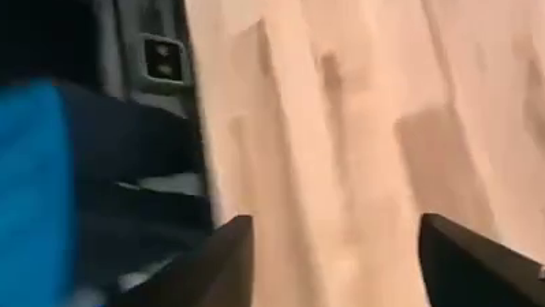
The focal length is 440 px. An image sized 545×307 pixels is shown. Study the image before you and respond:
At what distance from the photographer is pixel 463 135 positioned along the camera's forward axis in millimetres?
247

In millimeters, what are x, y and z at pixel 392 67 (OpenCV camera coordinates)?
(77, -55, 280)

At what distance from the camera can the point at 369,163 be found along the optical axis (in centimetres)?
29.0

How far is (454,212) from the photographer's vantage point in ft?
0.82

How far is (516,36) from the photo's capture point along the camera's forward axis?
0.753 ft

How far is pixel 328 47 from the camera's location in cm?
31.7

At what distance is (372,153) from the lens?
28.8 centimetres

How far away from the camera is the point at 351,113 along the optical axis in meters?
0.30

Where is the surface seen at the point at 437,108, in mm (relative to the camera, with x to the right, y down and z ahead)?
(99, -27, 259)

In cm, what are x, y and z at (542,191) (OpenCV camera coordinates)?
(13.9, 2.0, 21.8)

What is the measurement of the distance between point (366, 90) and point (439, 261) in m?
0.21

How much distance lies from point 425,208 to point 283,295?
135mm

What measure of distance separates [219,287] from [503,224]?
0.21 meters

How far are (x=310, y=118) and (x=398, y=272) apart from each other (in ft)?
0.41

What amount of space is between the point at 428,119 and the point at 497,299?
0.21 meters

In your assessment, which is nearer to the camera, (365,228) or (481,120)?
(481,120)

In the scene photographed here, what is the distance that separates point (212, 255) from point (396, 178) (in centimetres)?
21.4

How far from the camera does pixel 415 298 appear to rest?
263 mm

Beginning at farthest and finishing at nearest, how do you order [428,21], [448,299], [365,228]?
[365,228]
[428,21]
[448,299]

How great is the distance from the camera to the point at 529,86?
0.22 meters

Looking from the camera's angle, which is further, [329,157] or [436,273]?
[329,157]

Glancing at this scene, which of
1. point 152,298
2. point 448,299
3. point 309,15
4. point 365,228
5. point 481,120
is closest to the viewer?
point 152,298

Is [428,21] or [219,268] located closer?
[219,268]
